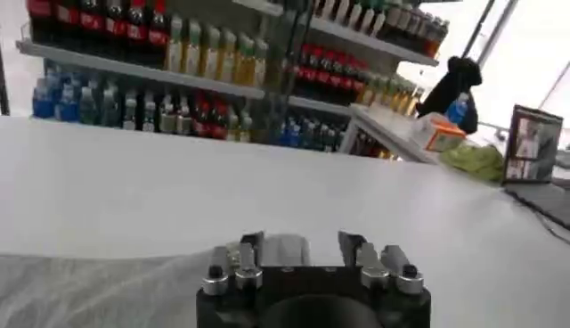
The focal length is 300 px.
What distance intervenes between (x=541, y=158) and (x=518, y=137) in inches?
6.35

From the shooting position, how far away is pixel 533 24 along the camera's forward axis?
2.616 m

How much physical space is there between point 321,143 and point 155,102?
0.864 meters

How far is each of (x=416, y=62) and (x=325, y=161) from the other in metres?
1.308

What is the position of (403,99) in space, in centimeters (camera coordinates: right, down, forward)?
(68.5, -39.7, 169.9)

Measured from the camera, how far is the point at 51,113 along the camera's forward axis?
111.6 cm

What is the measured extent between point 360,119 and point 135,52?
3.251 ft

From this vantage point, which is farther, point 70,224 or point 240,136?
point 240,136

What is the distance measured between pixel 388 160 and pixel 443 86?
3.070 feet

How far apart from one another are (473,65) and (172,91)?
58.80 inches

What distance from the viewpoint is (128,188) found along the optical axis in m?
0.392

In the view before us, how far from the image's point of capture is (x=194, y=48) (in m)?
1.195

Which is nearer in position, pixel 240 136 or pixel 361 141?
pixel 240 136

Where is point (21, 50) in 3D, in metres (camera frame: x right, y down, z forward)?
(-0.906, -0.403, 1.004)

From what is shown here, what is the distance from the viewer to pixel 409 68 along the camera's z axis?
6.454 ft

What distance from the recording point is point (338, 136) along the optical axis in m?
1.651

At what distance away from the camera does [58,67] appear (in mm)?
1264

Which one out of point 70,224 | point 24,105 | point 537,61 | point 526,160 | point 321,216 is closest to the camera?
point 70,224

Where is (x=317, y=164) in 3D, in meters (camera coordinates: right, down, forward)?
(0.069, -0.008, 0.643)

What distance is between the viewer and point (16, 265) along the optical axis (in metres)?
0.259

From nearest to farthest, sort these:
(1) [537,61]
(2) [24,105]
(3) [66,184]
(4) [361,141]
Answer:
(3) [66,184]
(2) [24,105]
(4) [361,141]
(1) [537,61]

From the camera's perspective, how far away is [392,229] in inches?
19.48

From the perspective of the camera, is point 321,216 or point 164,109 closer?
point 321,216
